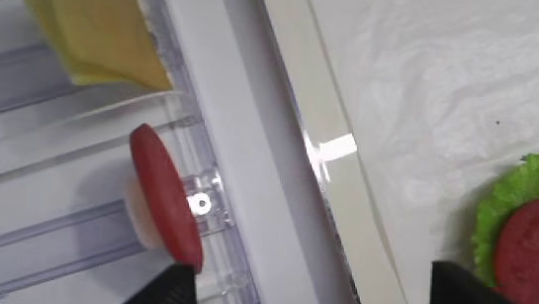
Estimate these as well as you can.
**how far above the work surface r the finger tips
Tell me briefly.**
The drop is 18.9cm.

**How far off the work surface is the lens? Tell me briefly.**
It's 31.1cm up.

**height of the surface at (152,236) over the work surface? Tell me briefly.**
It's 6.3cm up.

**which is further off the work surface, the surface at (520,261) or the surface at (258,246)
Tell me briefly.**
It's the surface at (520,261).

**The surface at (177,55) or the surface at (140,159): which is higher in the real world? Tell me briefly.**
The surface at (140,159) is higher.

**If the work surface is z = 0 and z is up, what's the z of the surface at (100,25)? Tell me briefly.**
Its height is 7.4cm.

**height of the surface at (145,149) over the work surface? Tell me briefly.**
Its height is 7.7cm.

